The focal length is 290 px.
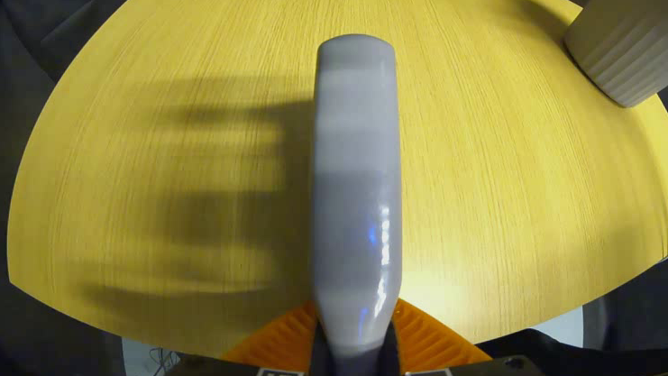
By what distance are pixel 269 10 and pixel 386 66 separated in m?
0.214

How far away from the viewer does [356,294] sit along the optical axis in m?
0.096

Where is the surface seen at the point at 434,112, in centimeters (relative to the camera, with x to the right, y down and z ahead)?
(8.0, -6.8, 21.4)

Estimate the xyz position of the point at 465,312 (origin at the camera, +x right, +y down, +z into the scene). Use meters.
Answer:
(0.089, 0.101, 0.170)

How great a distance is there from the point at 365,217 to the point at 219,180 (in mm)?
125

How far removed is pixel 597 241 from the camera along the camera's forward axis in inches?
7.61

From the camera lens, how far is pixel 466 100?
0.722ft

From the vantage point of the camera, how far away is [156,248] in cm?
17.0

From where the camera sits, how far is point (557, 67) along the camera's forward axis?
26.1 centimetres

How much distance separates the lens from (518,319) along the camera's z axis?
168 mm

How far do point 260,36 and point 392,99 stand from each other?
18.9 cm

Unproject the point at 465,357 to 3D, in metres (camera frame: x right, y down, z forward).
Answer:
(0.045, 0.070, 0.079)

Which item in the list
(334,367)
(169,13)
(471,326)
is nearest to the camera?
(334,367)

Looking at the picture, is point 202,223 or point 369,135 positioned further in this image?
point 202,223

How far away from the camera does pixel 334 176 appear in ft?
0.340

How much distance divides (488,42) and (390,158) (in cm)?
27.6

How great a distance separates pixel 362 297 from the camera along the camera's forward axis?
0.096 m

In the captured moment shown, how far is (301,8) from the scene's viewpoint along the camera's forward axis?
243mm

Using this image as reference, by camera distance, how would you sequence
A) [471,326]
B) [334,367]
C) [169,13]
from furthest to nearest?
1. [169,13]
2. [471,326]
3. [334,367]

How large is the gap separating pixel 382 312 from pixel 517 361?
54 mm

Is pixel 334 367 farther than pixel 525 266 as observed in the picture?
No

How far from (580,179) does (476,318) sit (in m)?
0.187
